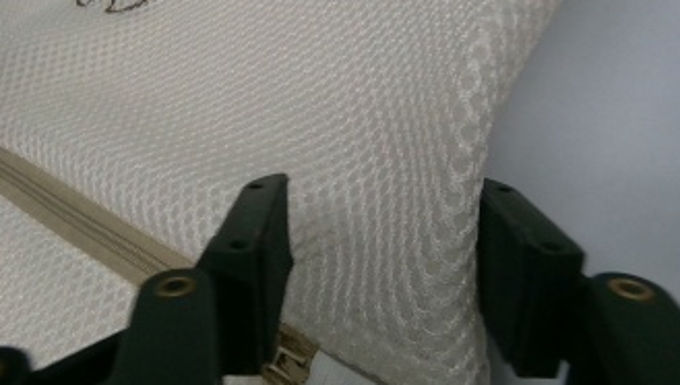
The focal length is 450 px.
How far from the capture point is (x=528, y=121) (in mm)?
123

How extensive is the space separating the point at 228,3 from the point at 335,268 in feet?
0.411

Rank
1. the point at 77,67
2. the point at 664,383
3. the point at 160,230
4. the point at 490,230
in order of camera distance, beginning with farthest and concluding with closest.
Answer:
the point at 77,67
the point at 160,230
the point at 490,230
the point at 664,383

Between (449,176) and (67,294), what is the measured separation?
4.24 inches

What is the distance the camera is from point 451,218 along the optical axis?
0.293 ft

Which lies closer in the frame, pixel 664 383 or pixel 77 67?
pixel 664 383

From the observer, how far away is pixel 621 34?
131mm

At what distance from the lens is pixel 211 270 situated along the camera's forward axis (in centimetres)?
7.1

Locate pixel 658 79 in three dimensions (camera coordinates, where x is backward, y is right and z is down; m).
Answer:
(-0.122, 0.087, -0.031)

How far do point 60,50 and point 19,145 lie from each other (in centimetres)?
4.6

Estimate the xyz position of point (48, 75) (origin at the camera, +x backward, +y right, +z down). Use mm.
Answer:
(-179, -118, -47)

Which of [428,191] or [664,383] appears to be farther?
[428,191]

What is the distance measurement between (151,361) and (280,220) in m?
0.039

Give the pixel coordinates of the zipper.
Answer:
[54,203]

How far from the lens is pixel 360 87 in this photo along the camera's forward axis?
5.30 inches

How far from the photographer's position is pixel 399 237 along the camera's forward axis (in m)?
0.095

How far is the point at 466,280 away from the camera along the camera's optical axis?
3.41 inches

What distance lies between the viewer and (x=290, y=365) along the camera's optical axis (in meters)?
0.093
